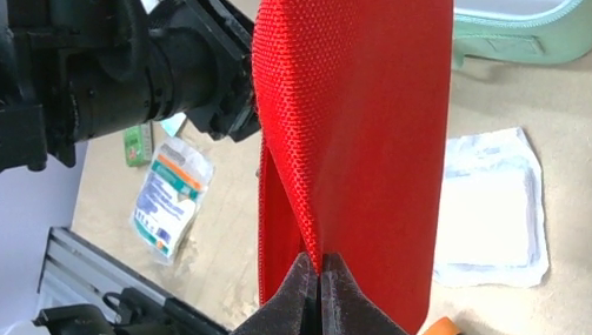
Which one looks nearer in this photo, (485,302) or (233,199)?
(485,302)

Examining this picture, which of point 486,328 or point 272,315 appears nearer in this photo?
point 272,315

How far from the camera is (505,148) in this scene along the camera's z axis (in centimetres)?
36.0

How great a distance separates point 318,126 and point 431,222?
9.4 cm

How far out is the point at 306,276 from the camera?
12.0cm

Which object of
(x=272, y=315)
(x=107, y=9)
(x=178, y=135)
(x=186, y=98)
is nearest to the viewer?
(x=272, y=315)

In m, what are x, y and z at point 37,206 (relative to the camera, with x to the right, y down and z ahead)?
(-0.353, 0.055, 0.714)

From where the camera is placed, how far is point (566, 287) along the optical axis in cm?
32.5

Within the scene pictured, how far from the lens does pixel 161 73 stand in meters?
0.326

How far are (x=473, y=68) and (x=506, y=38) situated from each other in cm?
7.3

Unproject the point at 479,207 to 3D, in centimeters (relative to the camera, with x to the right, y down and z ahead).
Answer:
(13.3, 2.9, 36.1)

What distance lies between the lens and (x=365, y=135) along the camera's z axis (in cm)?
13.8

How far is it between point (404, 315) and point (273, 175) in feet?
0.283

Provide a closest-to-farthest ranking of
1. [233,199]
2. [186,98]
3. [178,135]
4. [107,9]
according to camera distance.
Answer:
[107,9] → [186,98] → [233,199] → [178,135]

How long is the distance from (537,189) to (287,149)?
0.285 meters

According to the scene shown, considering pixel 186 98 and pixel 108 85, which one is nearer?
pixel 108 85

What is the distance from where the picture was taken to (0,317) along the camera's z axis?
708 mm

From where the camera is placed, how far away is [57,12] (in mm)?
263

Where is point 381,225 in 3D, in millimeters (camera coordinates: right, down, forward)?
(27, 18, 160)

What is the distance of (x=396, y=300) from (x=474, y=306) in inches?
8.25

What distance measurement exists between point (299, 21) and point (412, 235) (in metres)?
0.101

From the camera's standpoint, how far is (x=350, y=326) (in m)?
0.088

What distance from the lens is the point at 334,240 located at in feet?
0.448
